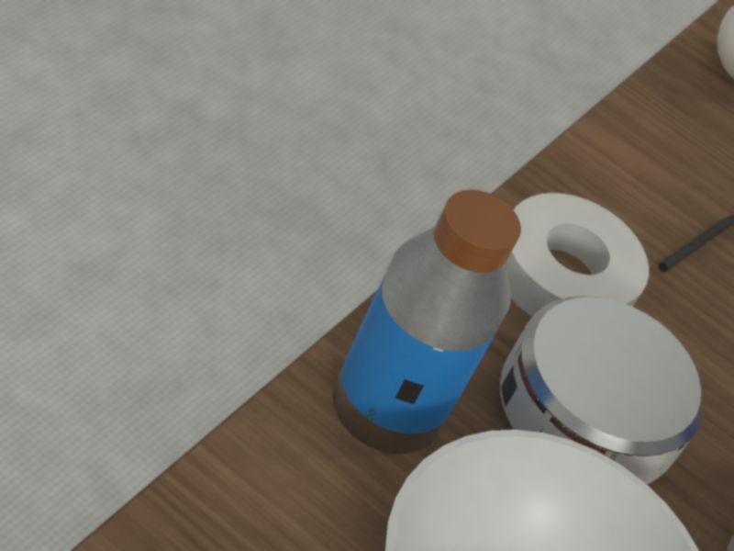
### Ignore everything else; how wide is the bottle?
Around 4.8 cm, I'd say.

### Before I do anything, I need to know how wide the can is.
I'd estimate 8.5 cm.

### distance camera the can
Around 64.8 cm.

